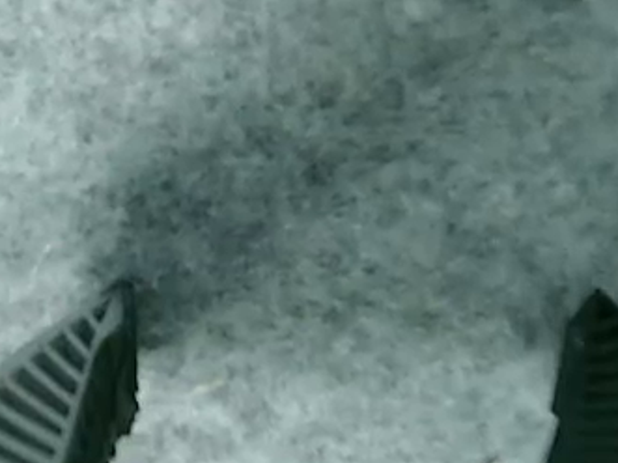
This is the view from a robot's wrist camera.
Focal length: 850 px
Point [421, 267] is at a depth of 108 millimeters.
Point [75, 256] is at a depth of 101 millimeters.
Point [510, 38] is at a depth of 93 millimeters.
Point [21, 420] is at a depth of 87 millimeters.
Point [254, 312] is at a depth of 108 millimeters.
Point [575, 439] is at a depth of 93 millimeters.
